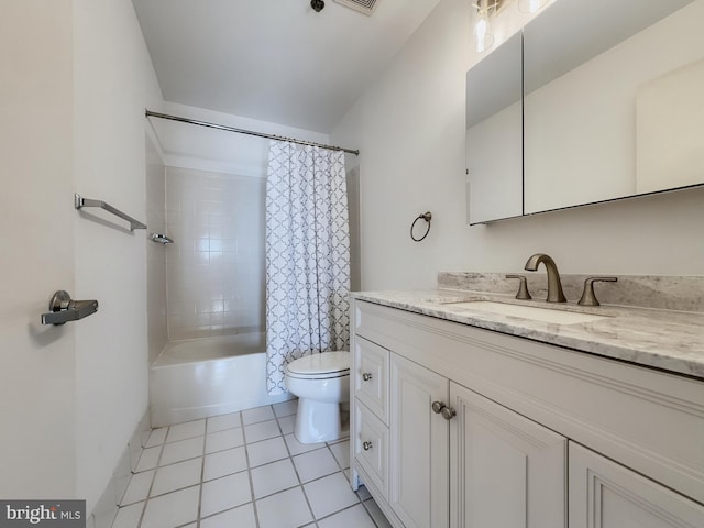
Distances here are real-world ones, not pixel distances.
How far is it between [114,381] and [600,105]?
6.86ft

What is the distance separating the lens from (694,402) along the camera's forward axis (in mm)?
336

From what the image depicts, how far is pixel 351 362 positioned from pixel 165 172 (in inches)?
93.3

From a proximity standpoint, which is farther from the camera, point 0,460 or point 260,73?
point 260,73

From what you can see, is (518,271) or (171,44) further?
(171,44)

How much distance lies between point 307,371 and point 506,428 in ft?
3.84

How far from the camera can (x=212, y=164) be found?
101 inches

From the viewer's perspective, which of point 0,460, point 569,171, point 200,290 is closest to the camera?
point 0,460

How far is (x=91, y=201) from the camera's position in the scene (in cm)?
87

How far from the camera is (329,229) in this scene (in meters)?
2.14

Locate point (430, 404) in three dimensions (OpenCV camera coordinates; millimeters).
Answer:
(232, 414, 793)

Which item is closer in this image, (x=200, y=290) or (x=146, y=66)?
(x=146, y=66)

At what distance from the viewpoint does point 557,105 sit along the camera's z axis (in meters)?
0.95

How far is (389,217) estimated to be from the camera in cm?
187

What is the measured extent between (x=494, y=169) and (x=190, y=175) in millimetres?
2530

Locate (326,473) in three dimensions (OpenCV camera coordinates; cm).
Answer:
(-13, 104, 133)

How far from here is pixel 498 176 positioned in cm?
114

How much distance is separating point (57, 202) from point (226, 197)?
2.19 m

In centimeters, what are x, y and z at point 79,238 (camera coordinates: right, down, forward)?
(-90, -9, 89)

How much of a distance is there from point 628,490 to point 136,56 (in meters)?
2.46

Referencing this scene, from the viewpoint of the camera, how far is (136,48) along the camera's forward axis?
4.90ft

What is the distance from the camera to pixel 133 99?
147 centimetres

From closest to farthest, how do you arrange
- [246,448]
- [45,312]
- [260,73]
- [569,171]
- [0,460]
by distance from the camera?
[0,460], [45,312], [569,171], [246,448], [260,73]
